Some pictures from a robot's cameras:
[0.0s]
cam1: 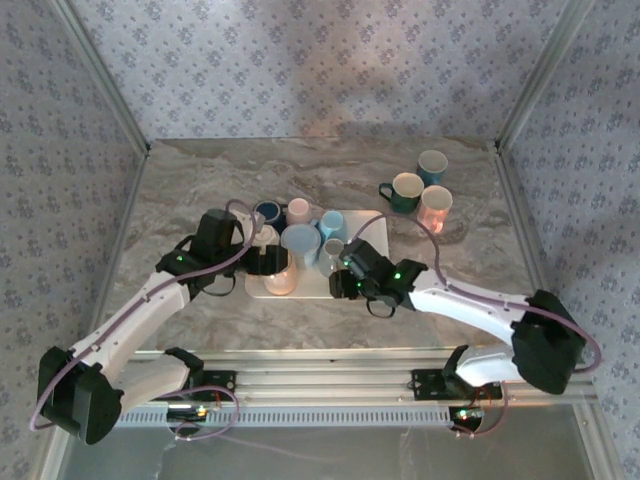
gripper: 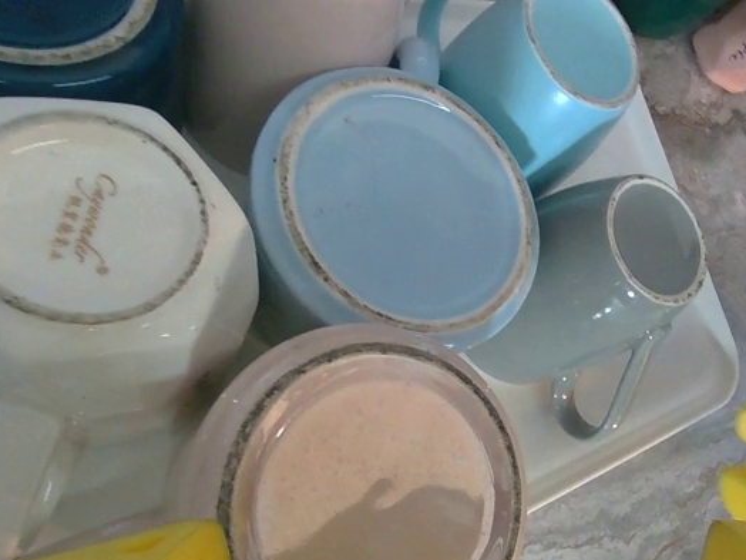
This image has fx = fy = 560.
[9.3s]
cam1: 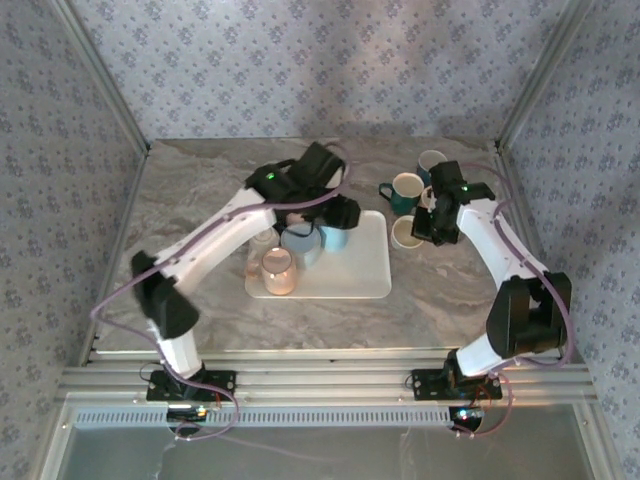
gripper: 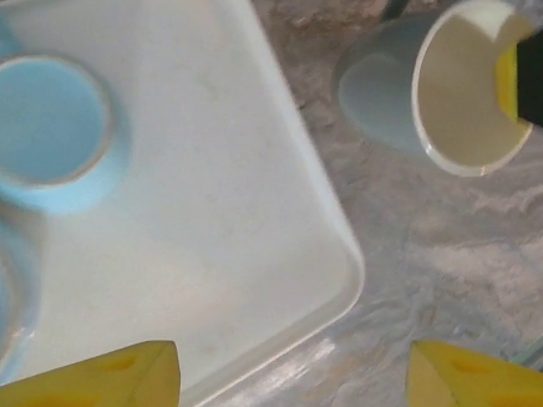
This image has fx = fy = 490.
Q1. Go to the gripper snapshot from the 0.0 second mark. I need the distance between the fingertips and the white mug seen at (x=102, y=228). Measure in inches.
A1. Around 3.9 inches, I'd say.

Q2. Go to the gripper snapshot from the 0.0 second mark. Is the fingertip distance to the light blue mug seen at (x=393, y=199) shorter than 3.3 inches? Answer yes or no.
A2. No

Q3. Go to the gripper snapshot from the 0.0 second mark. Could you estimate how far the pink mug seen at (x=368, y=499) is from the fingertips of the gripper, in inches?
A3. About 1.5 inches straight-line.

